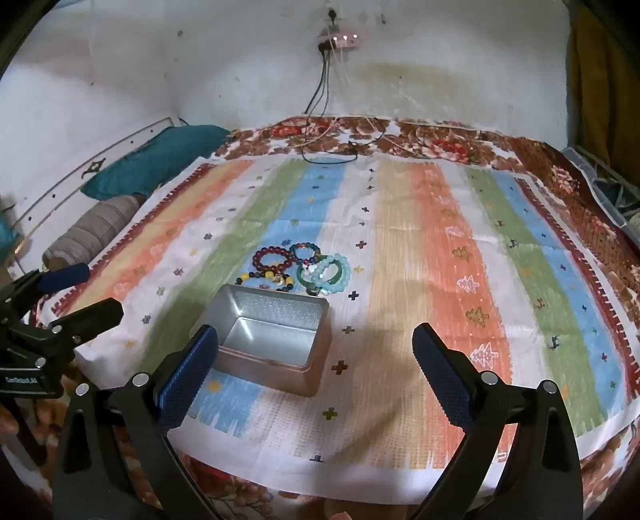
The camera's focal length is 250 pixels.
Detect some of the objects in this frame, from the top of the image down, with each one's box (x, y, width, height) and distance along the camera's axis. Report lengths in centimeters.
1. teal pillow: [81, 125, 148, 75]; 75.2 cm
2. striped cloth: [43, 154, 597, 350]; 38.6 cm
3. beaded bracelet: [289, 242, 32, 24]; 41.9 cm
4. beaded bracelet: [252, 246, 42, 28]; 41.2 cm
5. beaded bracelet: [310, 254, 41, 40]; 36.9 cm
6. beaded bracelet: [296, 255, 47, 41]; 37.1 cm
7. beaded bracelet: [235, 271, 59, 21]; 39.5 cm
8. silver metal loaf pan: [192, 284, 140, 112]; 30.6 cm

